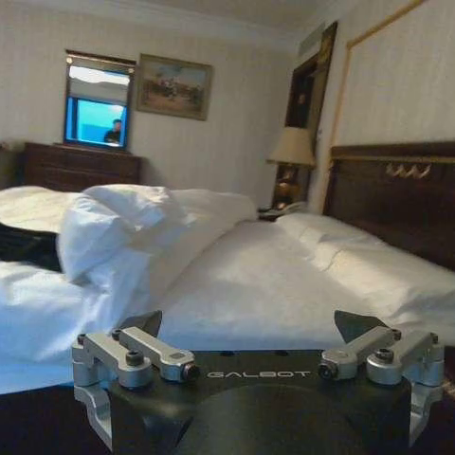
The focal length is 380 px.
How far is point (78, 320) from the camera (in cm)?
86.1
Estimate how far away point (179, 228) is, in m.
1.168
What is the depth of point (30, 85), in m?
3.952
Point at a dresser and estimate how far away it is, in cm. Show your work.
Pixel: (62, 168)
Edges: (24, 164), (140, 174)
Apparent size = sqrt((140 - 24)^2 + (174 - 164)^2) = 116 px
Physical size ≈ 112.5 cm
Distance = focal length * physical size / apparent size = 380 * 112.5 / 116 = 368.5 cm
